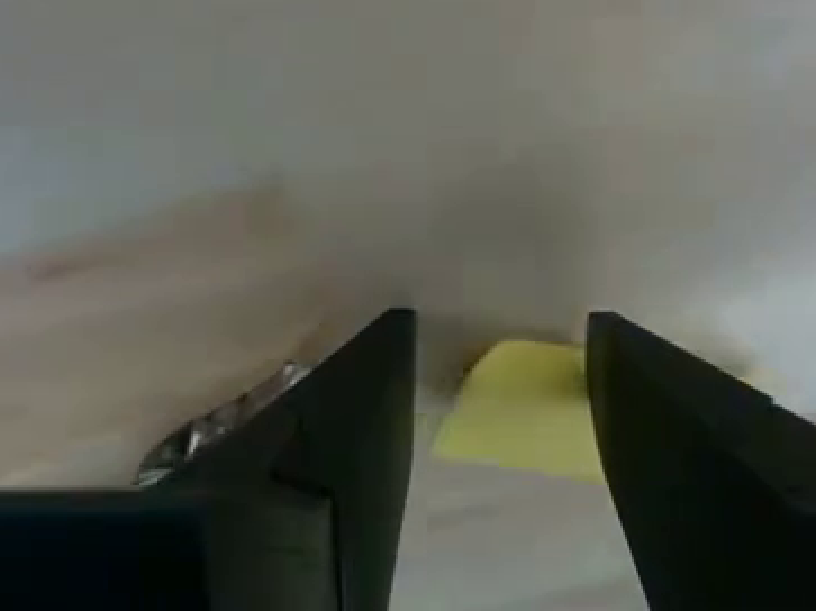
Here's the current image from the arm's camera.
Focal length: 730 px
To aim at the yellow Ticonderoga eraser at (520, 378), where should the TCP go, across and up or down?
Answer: 0.4 cm right, 1.2 cm down
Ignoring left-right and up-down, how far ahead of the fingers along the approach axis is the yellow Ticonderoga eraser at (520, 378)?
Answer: Around 0.9 cm
